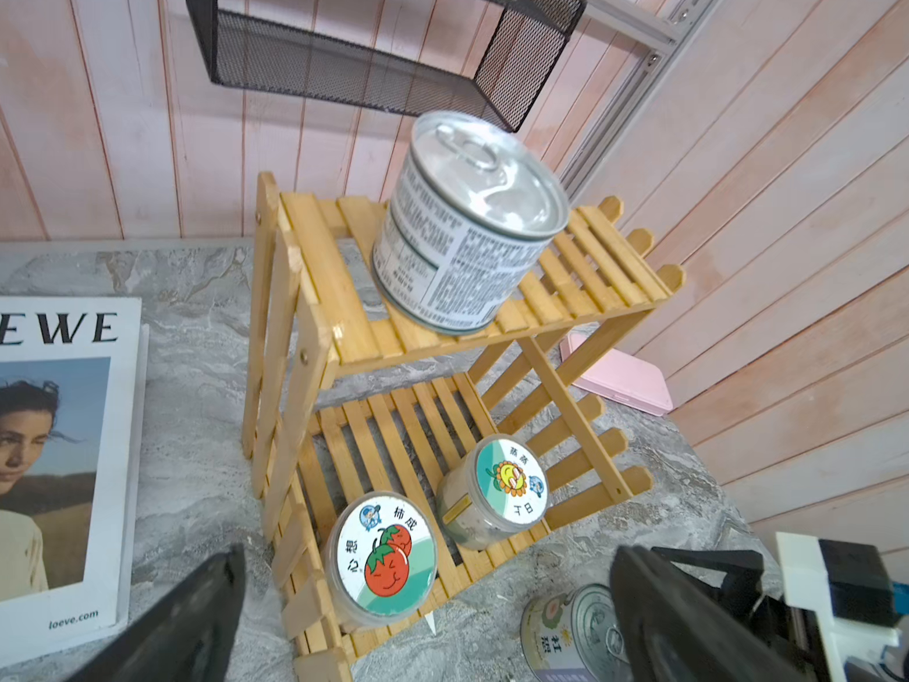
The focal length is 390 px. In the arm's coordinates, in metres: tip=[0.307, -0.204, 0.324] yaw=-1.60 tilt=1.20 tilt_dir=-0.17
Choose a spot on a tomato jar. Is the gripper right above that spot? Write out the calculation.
Tomato jar: at (381, 549)
Spot straight below the gripper: (294, 654)
Offset right in the image ≈ 0.040 m
Offset up in the image ≈ 0.054 m
Image right, in the arm's axes = (cos(yaw), sin(yaw)) = (cos(-1.60), sin(-1.60)) = (-0.029, -1.000)
Image up, in the arm's axes = (-sin(yaw), cos(yaw)) = (1.000, -0.029)
Move = offset right × image right + offset up × image up = 0.040 × (-0.029, -1.000) + 0.054 × (1.000, -0.029) = (0.053, -0.042) m
Goal = tip + move = (0.307, -0.204) + (0.053, -0.042) = (0.360, -0.246) m
Distance to move = √(0.053² + (-0.042)²) = 0.068 m
Lined up (within 0.02 m)? 0.068 ≥ 0.02, so no
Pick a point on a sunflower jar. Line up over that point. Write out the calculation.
Sunflower jar: at (493, 496)
Spot straight below the gripper: (294, 654)
Offset right in the image ≈ 0.139 m
Offset up in the image ≈ 0.102 m
Image right, in the arm's axes = (cos(yaw), sin(yaw)) = (cos(-1.60), sin(-1.60)) = (-0.029, -1.000)
Image up, in the arm's axes = (-sin(yaw), cos(yaw)) = (1.000, -0.029)
Move = offset right × image right + offset up × image up = 0.139 × (-0.029, -1.000) + 0.102 × (1.000, -0.029) = (0.098, -0.142) m
Goal = tip + move = (0.307, -0.204) + (0.098, -0.142) = (0.405, -0.346) m
Distance to move = √(0.098² + (-0.142)²) = 0.173 m
Lined up before moving (within 0.02 m)? 0.173 ≥ 0.02, so no
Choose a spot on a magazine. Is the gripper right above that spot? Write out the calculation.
Magazine: at (13, 380)
Spot straight below the gripper: (294, 654)
Offset right in the image ≈ -0.261 m
Offset up in the image ≈ 0.159 m
Image right, in the arm's axes = (cos(yaw), sin(yaw)) = (cos(-1.60), sin(-1.60)) = (-0.029, -1.000)
Image up, in the arm's axes = (-sin(yaw), cos(yaw)) = (1.000, -0.029)
Move = offset right × image right + offset up × image up = -0.261 × (-0.029, -1.000) + 0.159 × (1.000, -0.029) = (0.167, 0.256) m
Goal = tip + move = (0.307, -0.204) + (0.167, 0.256) = (0.474, 0.052) m
Distance to move = √(0.167² + 0.256²) = 0.306 m
Lined up (within 0.02 m)? 0.306 ≥ 0.02, so no
